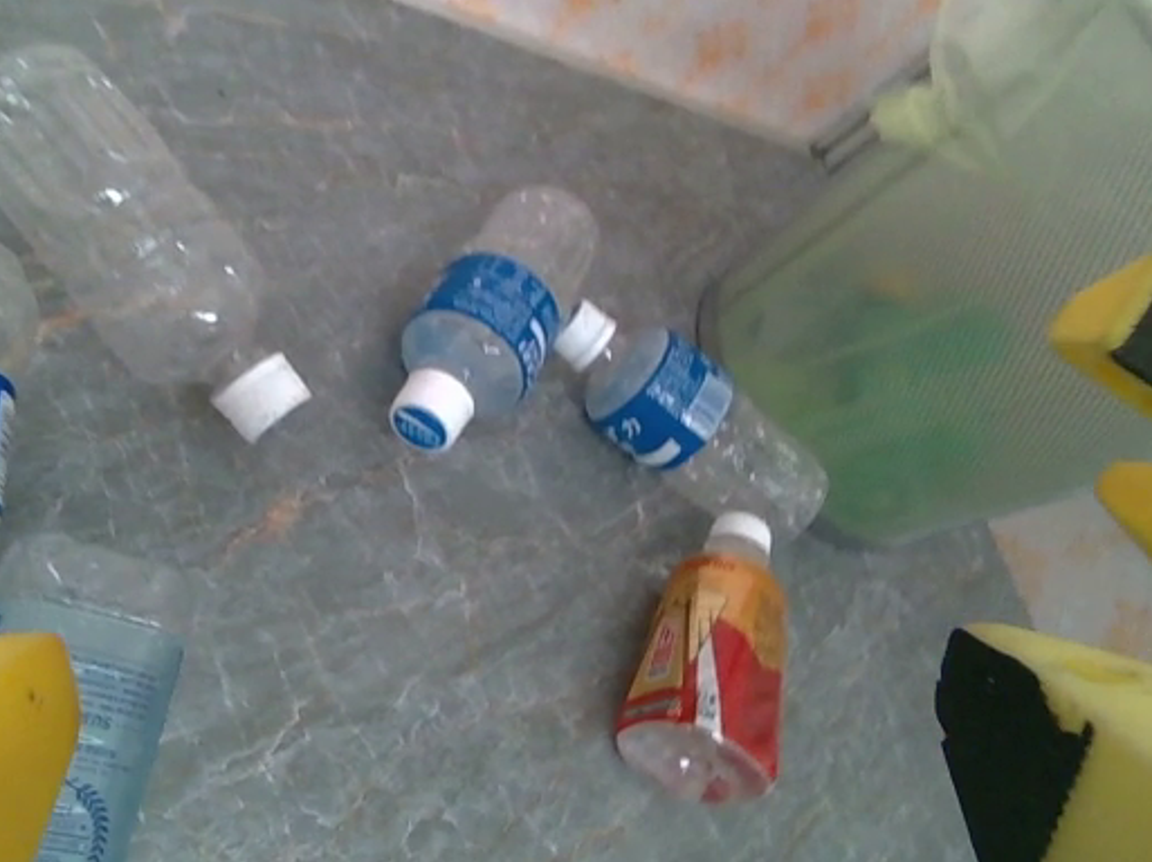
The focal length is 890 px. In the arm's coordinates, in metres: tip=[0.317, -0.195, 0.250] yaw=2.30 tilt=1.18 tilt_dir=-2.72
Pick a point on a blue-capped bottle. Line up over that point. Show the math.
Blue-capped bottle: at (479, 340)
Spot straight below the gripper: (84, 845)
Gap right in the image ≈ 0.110 m
Gap up in the image ≈ 0.197 m
Image right, in the arm's axes = (cos(yaw), sin(yaw)) = (cos(2.30), sin(2.30)) = (-0.666, 0.746)
Image up, in the arm's axes = (-sin(yaw), cos(yaw)) = (-0.746, -0.666)
Move = gap right · image right + gap up · image up = 0.110 · (-0.666, 0.746) + 0.197 · (-0.746, -0.666) = (-0.220, -0.049) m
New position = tip + move = (0.317, -0.195) + (-0.220, -0.049) = (0.097, -0.244) m
Length of the move = √((-0.220)² + (-0.049)²) = 0.225 m
Lined up to begin with (within 0.02 m)? 0.225 ≥ 0.02, so no
